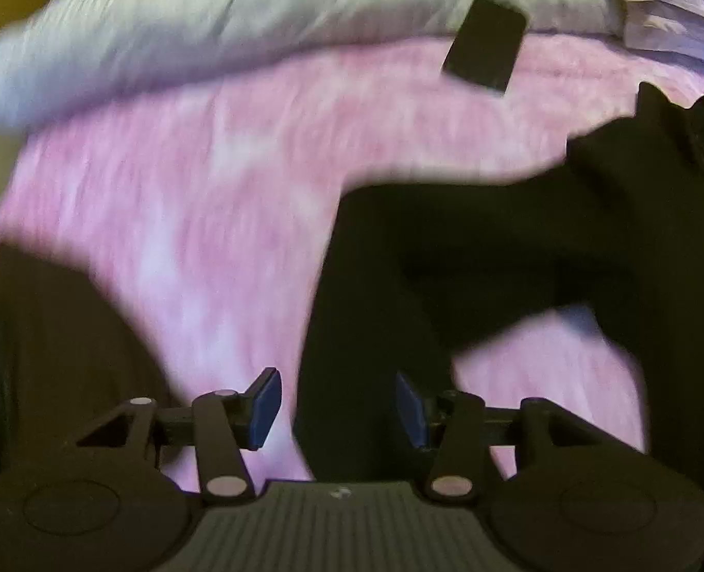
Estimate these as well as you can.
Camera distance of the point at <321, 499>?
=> 6.1 cm
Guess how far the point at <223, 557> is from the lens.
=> 4.6 cm
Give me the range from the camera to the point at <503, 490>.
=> 5.8 cm
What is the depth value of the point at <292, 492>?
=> 6.2 cm
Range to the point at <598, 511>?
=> 4.9 cm
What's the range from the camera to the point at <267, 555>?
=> 4.8 cm
